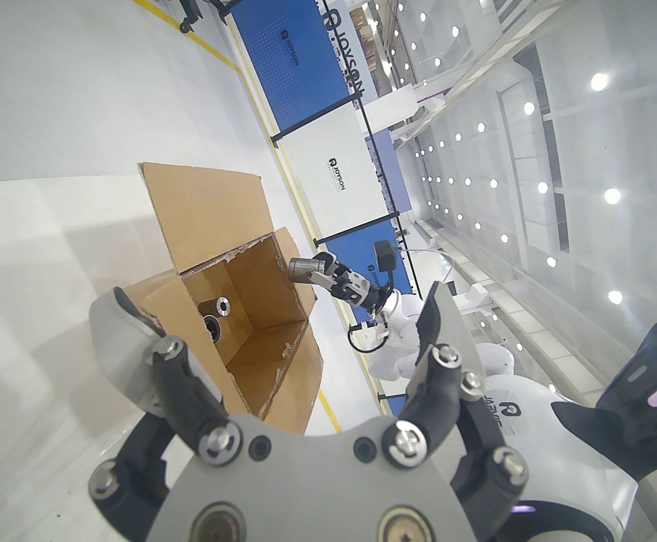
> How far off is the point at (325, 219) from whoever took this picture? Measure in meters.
3.060 meters
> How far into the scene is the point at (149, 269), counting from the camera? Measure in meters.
0.413 meters
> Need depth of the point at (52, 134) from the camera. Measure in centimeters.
81.5 centimeters
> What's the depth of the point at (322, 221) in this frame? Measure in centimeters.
308.4 centimeters
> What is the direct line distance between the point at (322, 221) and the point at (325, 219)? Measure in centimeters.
5.4 centimeters
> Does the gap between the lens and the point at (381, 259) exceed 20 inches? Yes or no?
No
